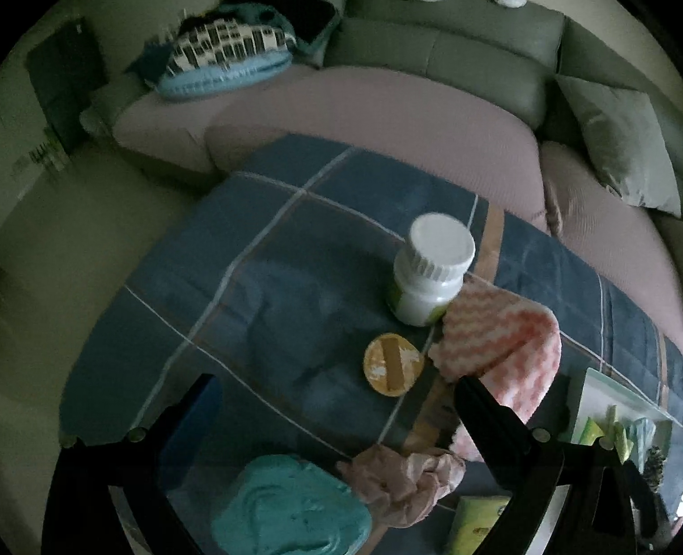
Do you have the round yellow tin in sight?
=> yes
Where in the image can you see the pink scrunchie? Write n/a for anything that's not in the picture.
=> (405, 482)
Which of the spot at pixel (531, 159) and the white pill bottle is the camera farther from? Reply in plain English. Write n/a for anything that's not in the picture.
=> The spot at pixel (531, 159) lies farther out.
